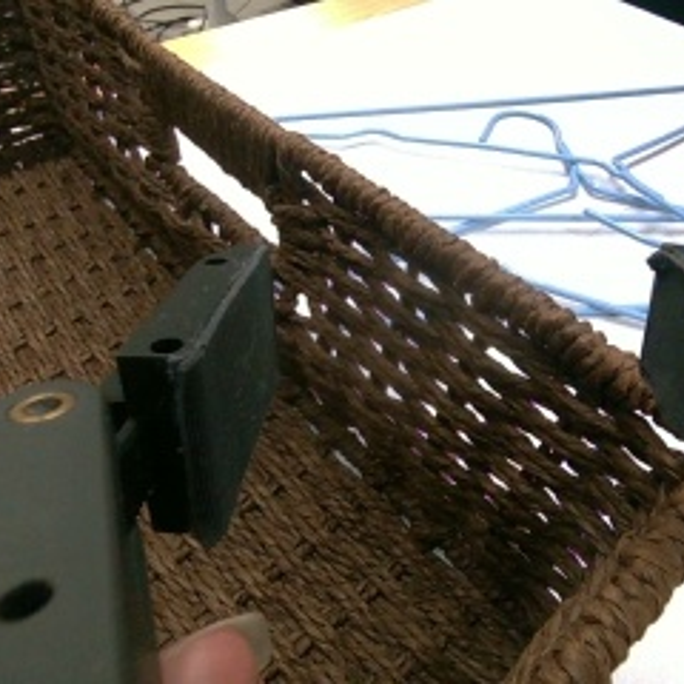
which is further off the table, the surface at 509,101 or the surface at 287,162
the surface at 287,162
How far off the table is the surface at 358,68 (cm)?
approx. 0.0 cm
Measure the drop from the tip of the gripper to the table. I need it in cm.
approx. 13.4 cm
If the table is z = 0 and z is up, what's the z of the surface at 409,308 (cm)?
approx. 9.1 cm
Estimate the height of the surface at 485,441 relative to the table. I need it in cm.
approx. 7.1 cm
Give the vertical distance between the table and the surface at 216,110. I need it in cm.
approx. 10.7 cm
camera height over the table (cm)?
approx. 21.1 cm
